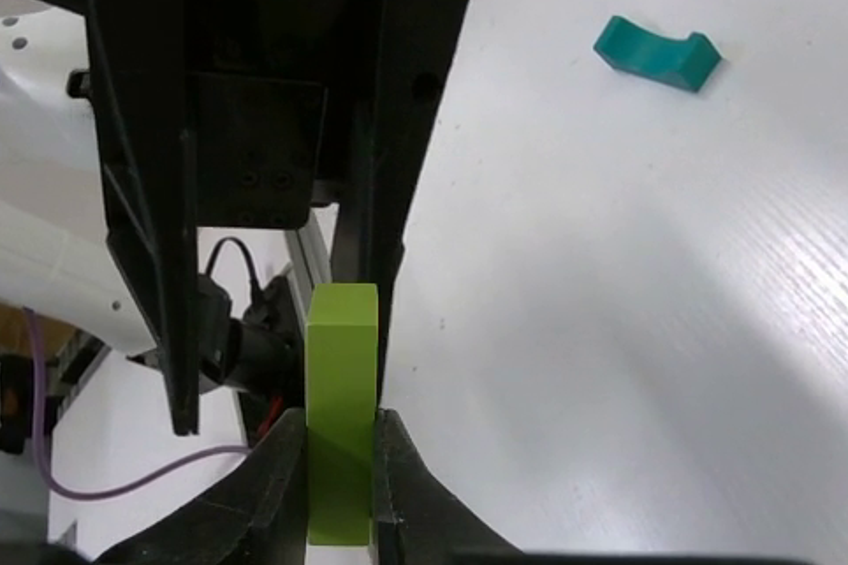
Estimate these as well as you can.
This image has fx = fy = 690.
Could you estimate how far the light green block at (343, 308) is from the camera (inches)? 5.3
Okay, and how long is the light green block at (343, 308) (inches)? 2.1
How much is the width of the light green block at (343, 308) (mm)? 13
